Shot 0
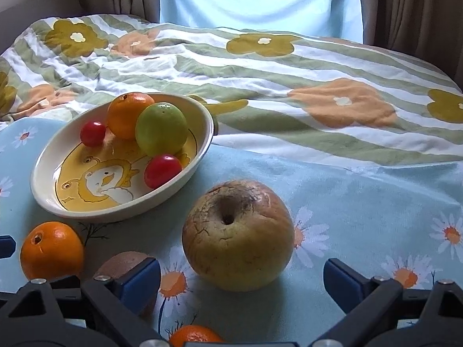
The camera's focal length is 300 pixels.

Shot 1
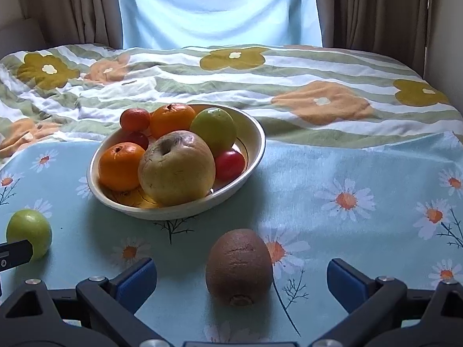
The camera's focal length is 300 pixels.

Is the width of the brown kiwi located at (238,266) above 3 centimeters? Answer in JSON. {"estimate": true}
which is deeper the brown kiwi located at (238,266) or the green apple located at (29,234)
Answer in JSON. {"estimate": "green apple"}
